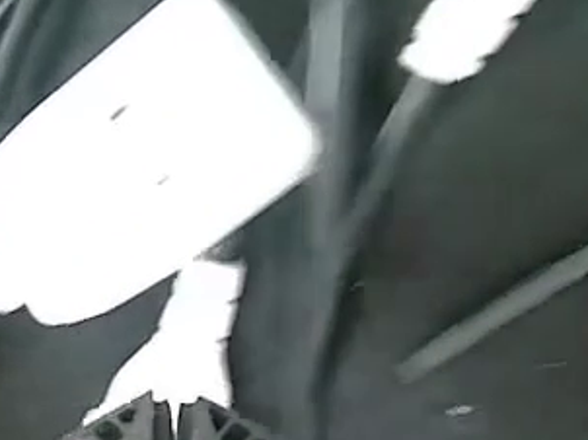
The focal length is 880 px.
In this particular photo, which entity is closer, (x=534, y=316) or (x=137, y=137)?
(x=137, y=137)

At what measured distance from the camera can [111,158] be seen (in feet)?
0.417

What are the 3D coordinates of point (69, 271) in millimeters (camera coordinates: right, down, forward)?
(-34, 8, 132)

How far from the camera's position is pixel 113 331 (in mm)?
155

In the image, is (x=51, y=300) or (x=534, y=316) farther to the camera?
(x=534, y=316)

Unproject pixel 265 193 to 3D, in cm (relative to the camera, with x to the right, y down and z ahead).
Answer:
(-0.4, -0.4, 13.0)

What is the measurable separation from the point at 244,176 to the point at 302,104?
0.022 metres

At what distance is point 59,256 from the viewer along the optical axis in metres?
0.131

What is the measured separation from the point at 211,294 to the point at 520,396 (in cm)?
5.9

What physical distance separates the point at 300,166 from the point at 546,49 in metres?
0.044

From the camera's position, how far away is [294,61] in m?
0.142

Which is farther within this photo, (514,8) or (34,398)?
(34,398)

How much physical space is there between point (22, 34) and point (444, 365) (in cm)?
9.0

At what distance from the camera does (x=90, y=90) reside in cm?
12.5

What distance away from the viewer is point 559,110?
0.144m

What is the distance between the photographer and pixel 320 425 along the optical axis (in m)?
0.160

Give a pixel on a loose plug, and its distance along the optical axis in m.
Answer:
(183, 349), 0.154 m

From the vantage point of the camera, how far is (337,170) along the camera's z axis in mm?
146
